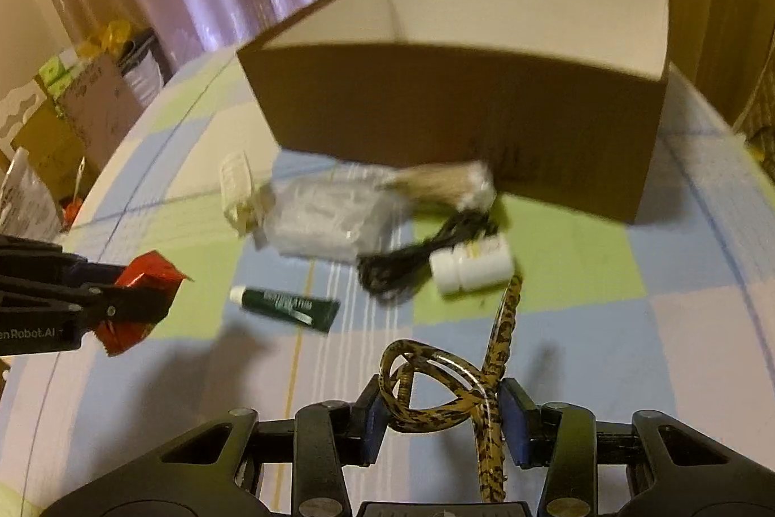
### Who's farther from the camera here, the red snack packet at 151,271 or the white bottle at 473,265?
white bottle

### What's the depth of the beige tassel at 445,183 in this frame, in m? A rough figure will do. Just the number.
0.28

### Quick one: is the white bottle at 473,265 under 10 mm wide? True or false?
false

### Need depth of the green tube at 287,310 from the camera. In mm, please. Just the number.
266

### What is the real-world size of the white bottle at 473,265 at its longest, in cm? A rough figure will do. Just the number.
5

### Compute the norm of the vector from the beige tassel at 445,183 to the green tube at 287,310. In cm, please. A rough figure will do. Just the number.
14

